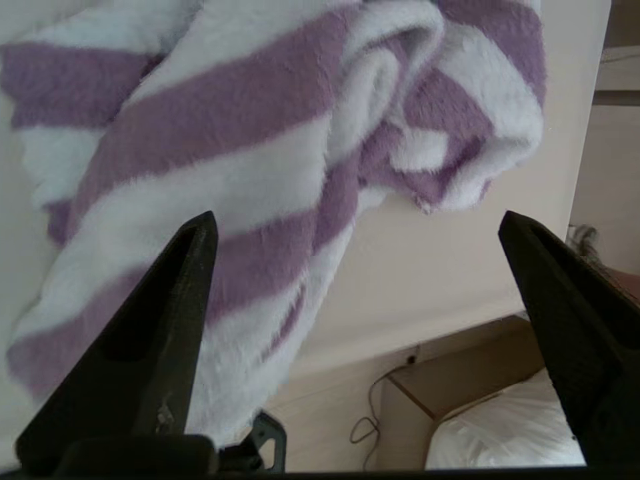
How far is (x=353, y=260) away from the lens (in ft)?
0.73

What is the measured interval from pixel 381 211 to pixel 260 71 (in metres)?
0.11

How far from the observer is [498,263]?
271 millimetres

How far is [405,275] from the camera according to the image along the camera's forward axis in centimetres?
24.1

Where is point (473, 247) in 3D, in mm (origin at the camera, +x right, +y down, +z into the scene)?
(93, 4, 257)

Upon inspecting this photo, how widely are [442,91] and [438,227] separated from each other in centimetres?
10.5

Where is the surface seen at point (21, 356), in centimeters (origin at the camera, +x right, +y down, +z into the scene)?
(-11.1, 4.3, 16.2)

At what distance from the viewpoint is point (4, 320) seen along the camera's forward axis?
16.2cm

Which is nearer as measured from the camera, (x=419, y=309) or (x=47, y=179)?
(x=47, y=179)

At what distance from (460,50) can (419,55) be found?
19 mm

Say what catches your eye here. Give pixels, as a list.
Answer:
- towel [251, 153]

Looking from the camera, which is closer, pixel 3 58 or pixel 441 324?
pixel 3 58

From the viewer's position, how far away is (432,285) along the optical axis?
0.25 metres

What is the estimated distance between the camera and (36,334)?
0.16 meters

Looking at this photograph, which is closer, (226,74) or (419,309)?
(226,74)

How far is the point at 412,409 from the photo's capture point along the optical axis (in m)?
1.22

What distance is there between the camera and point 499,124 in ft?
0.52

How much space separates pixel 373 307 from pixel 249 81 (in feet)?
0.48
